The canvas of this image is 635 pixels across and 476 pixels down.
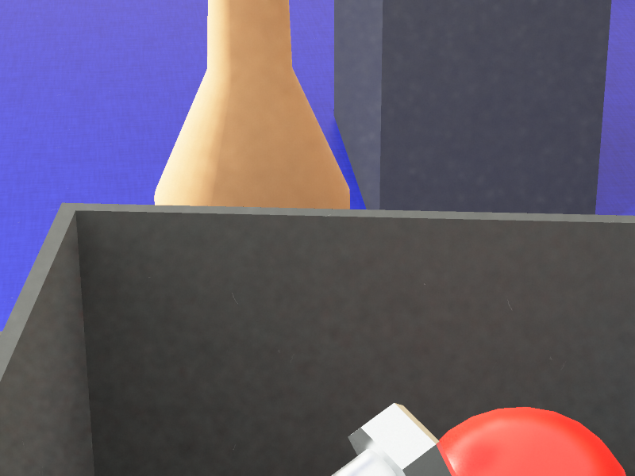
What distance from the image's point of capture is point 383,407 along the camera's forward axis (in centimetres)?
59.0

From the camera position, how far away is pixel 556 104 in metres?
2.429

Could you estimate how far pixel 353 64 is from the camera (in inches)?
104.92

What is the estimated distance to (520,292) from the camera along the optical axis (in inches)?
22.34

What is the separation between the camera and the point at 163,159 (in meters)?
2.797

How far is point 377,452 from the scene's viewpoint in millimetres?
465

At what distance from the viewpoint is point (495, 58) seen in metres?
2.387

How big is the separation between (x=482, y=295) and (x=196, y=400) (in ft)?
0.353

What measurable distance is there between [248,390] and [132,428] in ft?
0.147

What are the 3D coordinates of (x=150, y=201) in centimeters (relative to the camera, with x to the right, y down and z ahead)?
(-26.1, -5.8, 264.7)

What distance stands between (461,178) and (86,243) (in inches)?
75.50

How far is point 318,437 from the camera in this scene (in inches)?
23.51

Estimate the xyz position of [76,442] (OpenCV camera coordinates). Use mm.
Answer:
(-82, 69, 575)

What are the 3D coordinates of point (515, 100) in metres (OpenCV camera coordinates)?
(0.283, -0.197, 2.419)

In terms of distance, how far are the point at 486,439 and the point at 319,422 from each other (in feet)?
0.389

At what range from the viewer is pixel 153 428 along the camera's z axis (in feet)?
1.967

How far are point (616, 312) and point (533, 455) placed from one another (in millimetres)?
105

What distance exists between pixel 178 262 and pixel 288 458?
85 millimetres
